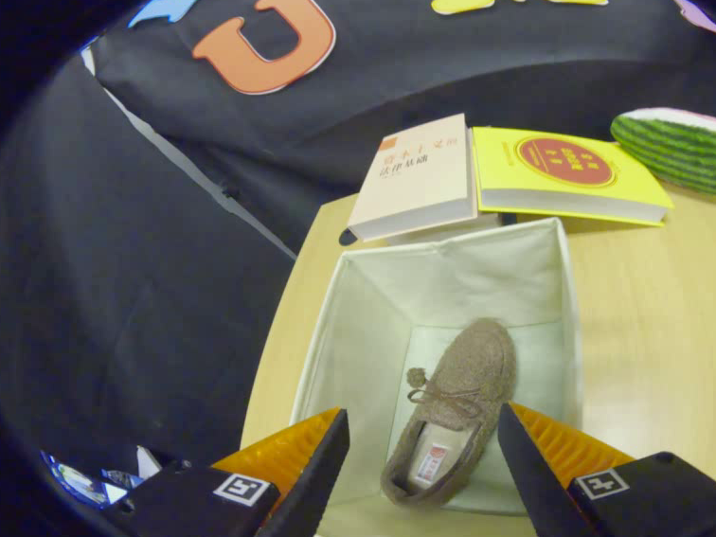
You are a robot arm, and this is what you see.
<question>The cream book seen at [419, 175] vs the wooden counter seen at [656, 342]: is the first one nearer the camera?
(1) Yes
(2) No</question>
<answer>(2) No</answer>
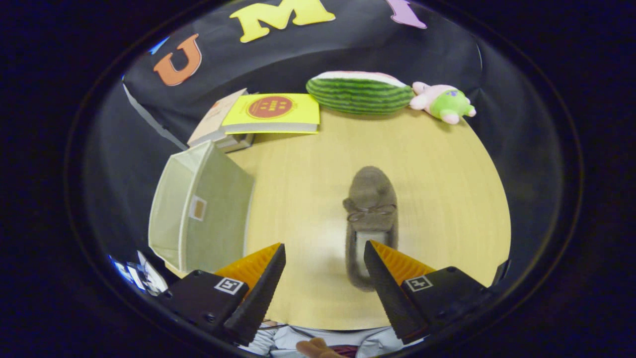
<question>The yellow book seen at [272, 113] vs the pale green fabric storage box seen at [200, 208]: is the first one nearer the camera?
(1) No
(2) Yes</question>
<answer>(1) No</answer>
